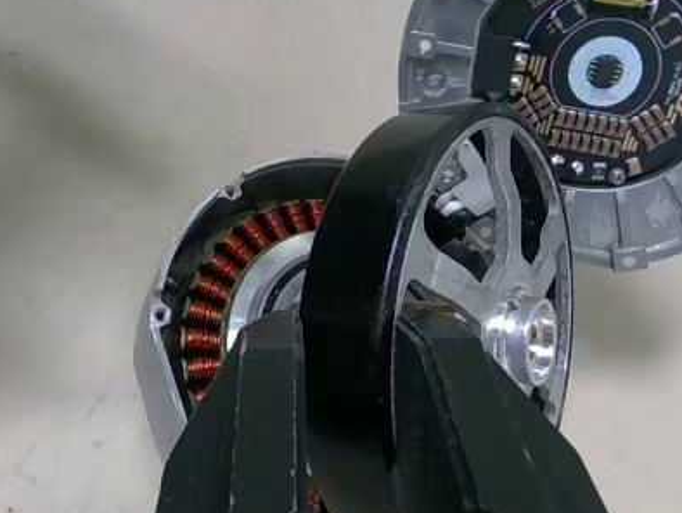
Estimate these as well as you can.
Operator: Which is closest to the camera between the surface at (x=357, y=250) and the surface at (x=9, y=420)?
Robot: The surface at (x=357, y=250)
Operator: Along the viewing direction, how far away is the surface at (x=199, y=486)?
Robot: 64 millimeters
Operator: How far is the surface at (x=118, y=307) located from the surface at (x=421, y=330)?
Robot: 93 millimeters
Operator: is the surface at (x=118, y=307) further away than 80 millimeters from cam
Reply YES or NO.
Robot: YES
Operator: How far off is the surface at (x=246, y=321) from the surface at (x=357, y=250)?
Robot: 61 millimeters
Operator: Is the camera closer to the surface at (x=488, y=472) than to the surface at (x=421, y=330)? Reply YES or NO.
Robot: YES
Operator: Please tell me the depth of the surface at (x=246, y=321) as seen from the camera.
Robot: 149 millimeters
